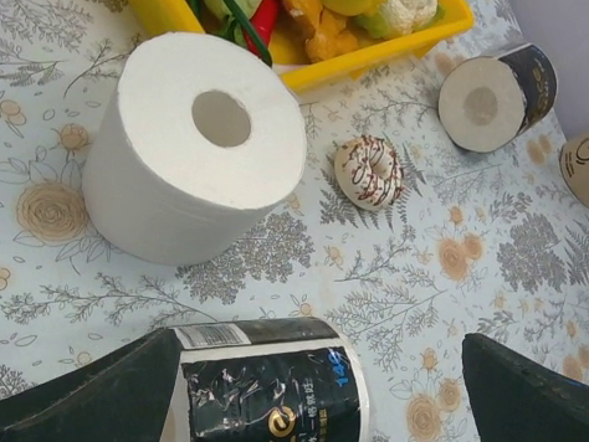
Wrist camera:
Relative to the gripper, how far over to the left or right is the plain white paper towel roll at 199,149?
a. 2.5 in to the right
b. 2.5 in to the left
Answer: b
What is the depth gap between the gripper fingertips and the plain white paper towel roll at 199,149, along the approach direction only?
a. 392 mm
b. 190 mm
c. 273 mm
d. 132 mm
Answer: d
